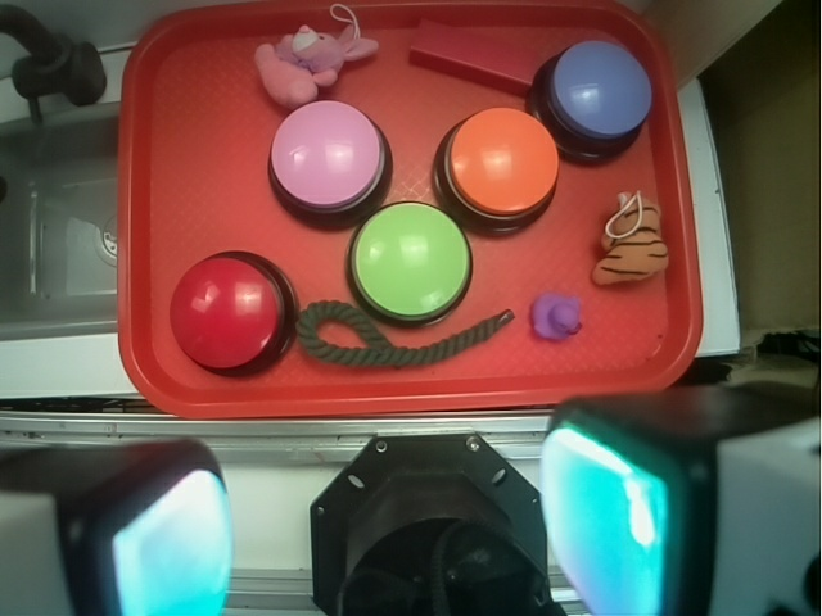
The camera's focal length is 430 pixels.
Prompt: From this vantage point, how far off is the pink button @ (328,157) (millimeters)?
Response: Roughly 267 mm.

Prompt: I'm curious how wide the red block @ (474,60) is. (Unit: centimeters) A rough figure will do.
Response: Roughly 3 cm.

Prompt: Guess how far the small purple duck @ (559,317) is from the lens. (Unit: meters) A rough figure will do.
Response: Roughly 0.29 m.

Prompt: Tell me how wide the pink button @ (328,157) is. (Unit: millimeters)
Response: Roughly 74 mm.

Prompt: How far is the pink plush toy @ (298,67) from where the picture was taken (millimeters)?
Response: Roughly 278 mm.

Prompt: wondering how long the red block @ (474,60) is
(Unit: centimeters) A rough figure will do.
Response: Roughly 9 cm.

